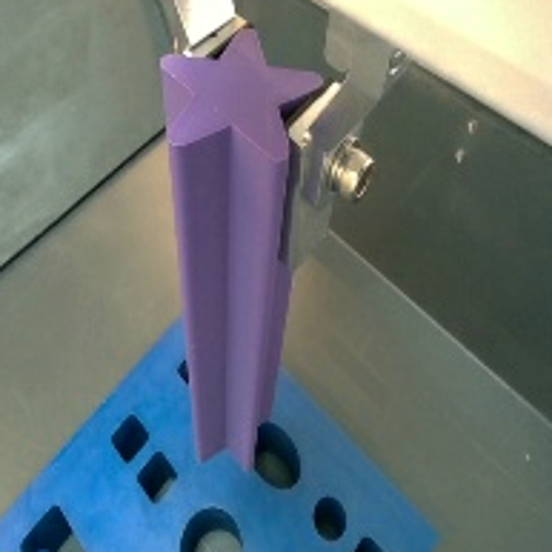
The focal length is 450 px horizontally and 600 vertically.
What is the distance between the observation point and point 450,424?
15.62 inches

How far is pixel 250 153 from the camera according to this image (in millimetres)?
109

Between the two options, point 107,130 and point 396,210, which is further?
point 107,130

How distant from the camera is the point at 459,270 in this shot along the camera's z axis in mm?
397

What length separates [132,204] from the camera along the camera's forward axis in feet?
1.67

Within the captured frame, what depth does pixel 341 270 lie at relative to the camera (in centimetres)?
47.1

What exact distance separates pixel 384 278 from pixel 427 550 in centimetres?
21.2

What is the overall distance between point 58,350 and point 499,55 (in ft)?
1.44

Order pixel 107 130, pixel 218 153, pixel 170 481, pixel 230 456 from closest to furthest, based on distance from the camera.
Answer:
pixel 218 153
pixel 230 456
pixel 170 481
pixel 107 130

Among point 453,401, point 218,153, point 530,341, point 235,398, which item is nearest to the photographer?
point 218,153

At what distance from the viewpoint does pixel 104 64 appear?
1.651ft

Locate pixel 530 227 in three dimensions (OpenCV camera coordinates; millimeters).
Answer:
(180, -26, 333)

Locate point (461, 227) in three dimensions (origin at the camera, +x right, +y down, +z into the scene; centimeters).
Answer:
(14.9, -2.9, 37.6)

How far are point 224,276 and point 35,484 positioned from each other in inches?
10.47

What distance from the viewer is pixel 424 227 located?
403mm

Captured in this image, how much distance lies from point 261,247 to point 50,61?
44.6cm

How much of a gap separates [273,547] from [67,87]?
0.42 metres

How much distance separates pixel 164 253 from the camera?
478mm

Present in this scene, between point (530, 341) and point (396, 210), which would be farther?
point (396, 210)

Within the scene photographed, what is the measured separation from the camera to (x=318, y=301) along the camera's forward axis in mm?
453

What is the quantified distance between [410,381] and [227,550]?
19.6 centimetres

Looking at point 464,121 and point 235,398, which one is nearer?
point 235,398

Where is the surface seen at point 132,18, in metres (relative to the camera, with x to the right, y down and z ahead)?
(-0.167, -0.226, 0.513)
